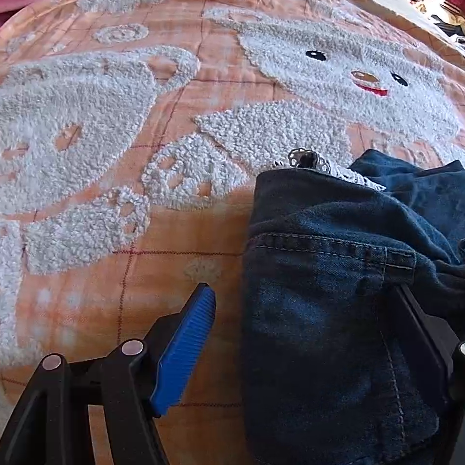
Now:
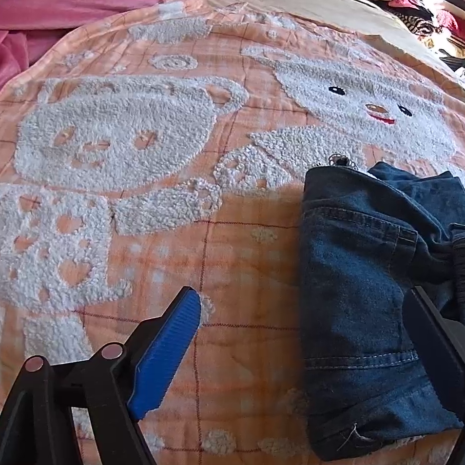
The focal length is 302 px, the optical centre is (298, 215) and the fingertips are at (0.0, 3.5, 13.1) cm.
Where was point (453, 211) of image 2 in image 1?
[464, 217]
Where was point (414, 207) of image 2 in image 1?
[410, 221]
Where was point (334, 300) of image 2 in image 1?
[291, 372]
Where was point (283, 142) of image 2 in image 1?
[239, 125]
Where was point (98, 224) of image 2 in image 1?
[9, 260]
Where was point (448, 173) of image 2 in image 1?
[456, 163]
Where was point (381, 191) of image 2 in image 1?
[362, 199]
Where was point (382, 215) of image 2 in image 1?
[362, 235]
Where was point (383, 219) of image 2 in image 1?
[361, 241]
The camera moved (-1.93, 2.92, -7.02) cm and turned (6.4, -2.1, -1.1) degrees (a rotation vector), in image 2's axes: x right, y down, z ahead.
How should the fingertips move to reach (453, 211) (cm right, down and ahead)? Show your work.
Match in image 1: (464, 217)
Lens distortion: large, but it mostly cancels out here
With the camera's turn undone = (464, 217) rotated by (-6.4, 2.1, 1.1) degrees = (480, 255)
Shift in y = 255 − 211 = 44 px
Pixels from centre = 255 − 215 = 40 px
Depth = (focal length × move down − pixels from centre × move ahead) ÷ shift = (302 × 2.92 − 40 × (-7.02)) ÷ 44 = (881.84 − (-280.8)) ÷ 44 = 1162.64 ÷ 44 = 26.4 cm
Right of the camera ≈ 15.0 cm
Down from the camera ≈ -0.4 cm
From the fingertips = (right, down, depth) − fingertips = (15.0, -0.4, 26.4) − (0.0, 3.5, 13.1) = (15.0, -3.9, 13.3) cm
Between the fingers? no
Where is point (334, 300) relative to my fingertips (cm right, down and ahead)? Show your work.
Match in image 1: (291, 372)
Lens distortion: too large to triangulate
Estimated depth ≈ 15.7 cm
Right of the camera ≈ 1.9 cm
Down from the camera ≈ 4.6 cm
From the fingertips = (right, down, depth) − fingertips = (1.9, 4.6, 15.7) − (0.0, 3.5, 13.1) = (1.9, 1.1, 2.6) cm
Between the fingers? no
